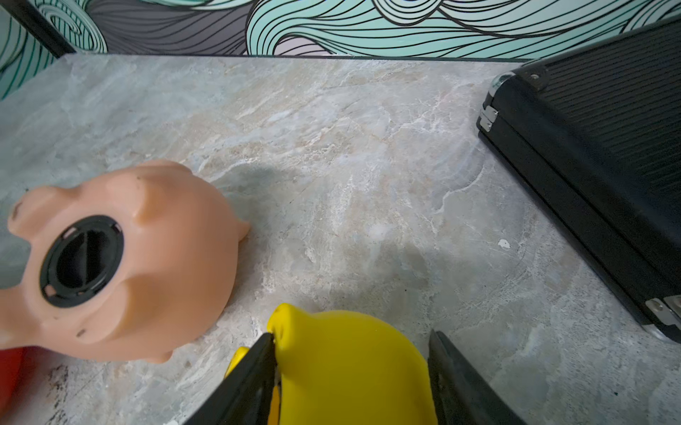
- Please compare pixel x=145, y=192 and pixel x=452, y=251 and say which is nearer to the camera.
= pixel x=145, y=192
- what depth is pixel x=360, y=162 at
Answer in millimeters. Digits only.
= 261
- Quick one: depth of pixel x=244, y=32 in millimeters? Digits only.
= 409
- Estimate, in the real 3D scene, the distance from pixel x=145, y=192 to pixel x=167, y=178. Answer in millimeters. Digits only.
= 19
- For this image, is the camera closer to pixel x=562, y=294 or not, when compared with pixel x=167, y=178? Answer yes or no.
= No.
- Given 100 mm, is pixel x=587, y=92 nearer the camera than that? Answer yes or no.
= No.
